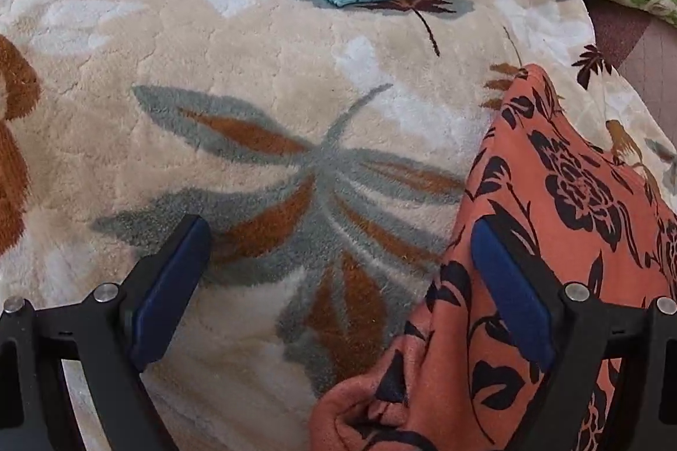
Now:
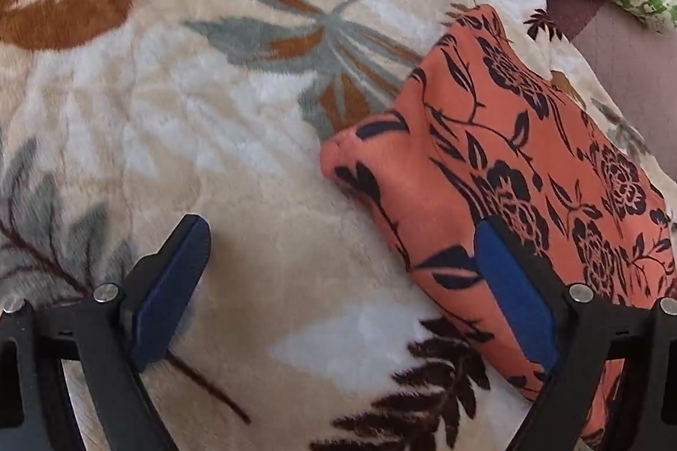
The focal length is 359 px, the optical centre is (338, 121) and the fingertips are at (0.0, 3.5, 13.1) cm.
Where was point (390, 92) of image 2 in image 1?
[417, 263]
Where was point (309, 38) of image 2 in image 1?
[289, 205]
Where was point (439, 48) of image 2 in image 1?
[489, 193]
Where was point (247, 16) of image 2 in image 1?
[190, 186]
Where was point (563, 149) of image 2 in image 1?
[632, 267]
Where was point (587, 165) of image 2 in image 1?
[655, 269]
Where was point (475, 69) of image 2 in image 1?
[537, 208]
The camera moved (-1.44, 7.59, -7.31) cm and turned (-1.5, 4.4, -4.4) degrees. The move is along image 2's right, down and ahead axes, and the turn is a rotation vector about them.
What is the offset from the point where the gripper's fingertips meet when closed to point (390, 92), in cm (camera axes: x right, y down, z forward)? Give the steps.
Match in image 1: (417, 263)
Lens distortion: small
With the camera's turn undone = (417, 263) rotated by (1.5, -4.4, 4.4) degrees = (377, 255)
Shift in y = 255 - 92 = 163 px
Pixels from centre = 255 - 121 = 134 px
Depth = (focal length * move down - pixels from centre * move ahead) / shift = (359 * 7.59 - 134 * (-7.31)) / 163 = (2724.81 - (-979.54)) / 163 = 3704.35 / 163 = 22.7 cm
Right of the camera = (x - centre x) * depth / focal length = (390 - 338) * 22.7 / 359 = 3.3 cm
Down from the camera = (y - centre y) * depth / focal length = (92 - 121) * 22.7 / 359 = -1.8 cm
Offset = (right, down, depth) - fingertips = (3.3, -1.8, 22.7) - (0.0, 3.5, 13.1) = (3.3, -5.3, 9.6) cm
Would the fingertips close on that exact spot? no
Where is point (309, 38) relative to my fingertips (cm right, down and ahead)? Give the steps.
Match in image 1: (289, 205)
Lens distortion: small
With the camera's turn undone = (289, 205) rotated by (1.5, -4.4, 4.4) degrees = (255, 191)
Shift in y = 191 - 38 = 153 px
Pixels from centre = 191 - 121 = 70 px
Depth = (focal length * move down - pixels from centre * move ahead) / shift = (359 * 7.59 - 70 * (-7.31)) / 153 = (2724.81 - (-511.7)) / 153 = 3236.51 / 153 = 21.2 cm
Right of the camera = (x - centre x) * depth / focal length = (309 - 338) * 21.2 / 359 = -1.7 cm
Down from the camera = (y - centre y) * depth / focal length = (38 - 121) * 21.2 / 359 = -4.9 cm
Offset = (right, down, depth) - fingertips = (-1.7, -4.9, 21.2) - (0.0, 3.5, 13.1) = (-1.7, -8.4, 8.1) cm
Would the fingertips close on that exact spot? no
